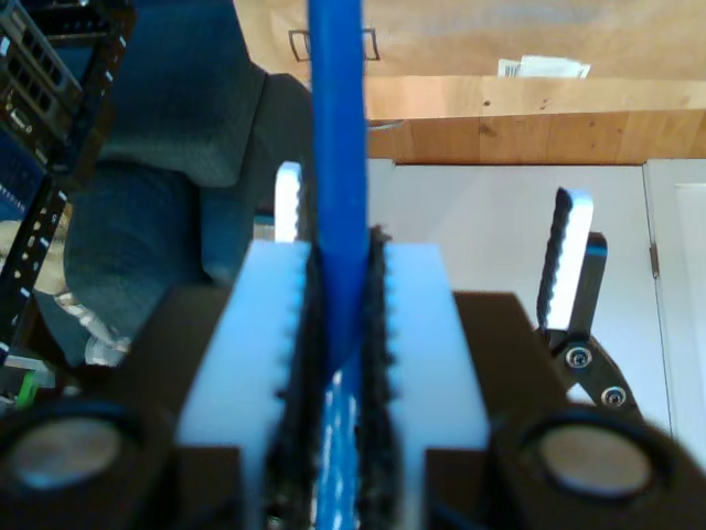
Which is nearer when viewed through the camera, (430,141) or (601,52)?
(601,52)

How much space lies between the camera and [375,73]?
0.60 metres

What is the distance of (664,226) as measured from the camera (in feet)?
6.15

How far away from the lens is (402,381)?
0.246 feet

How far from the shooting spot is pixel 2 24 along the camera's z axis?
464 mm

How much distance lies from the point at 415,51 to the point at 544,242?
143.1 centimetres

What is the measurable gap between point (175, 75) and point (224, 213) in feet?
0.86

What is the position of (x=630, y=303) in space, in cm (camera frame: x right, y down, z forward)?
(71.4, 10.8, 179.4)

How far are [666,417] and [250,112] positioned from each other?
1211 millimetres

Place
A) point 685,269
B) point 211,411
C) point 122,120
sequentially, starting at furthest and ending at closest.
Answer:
point 685,269
point 122,120
point 211,411

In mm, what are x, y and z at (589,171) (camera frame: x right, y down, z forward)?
(677, -268, 2001)

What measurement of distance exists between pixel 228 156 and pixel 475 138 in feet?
3.19

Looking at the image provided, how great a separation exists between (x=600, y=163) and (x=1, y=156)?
1816 mm

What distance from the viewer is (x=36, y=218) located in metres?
0.53

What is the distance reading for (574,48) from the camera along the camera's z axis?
0.56m

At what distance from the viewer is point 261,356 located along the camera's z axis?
0.08 metres

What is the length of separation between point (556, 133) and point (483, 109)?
4.064ft

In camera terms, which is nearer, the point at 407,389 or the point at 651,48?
the point at 407,389

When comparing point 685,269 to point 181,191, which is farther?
point 685,269

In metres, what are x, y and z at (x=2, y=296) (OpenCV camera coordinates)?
(-0.263, 0.025, 0.497)

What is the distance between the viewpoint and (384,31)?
563 millimetres

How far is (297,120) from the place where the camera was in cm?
164.0

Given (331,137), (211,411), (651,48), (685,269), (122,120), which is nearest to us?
(211,411)
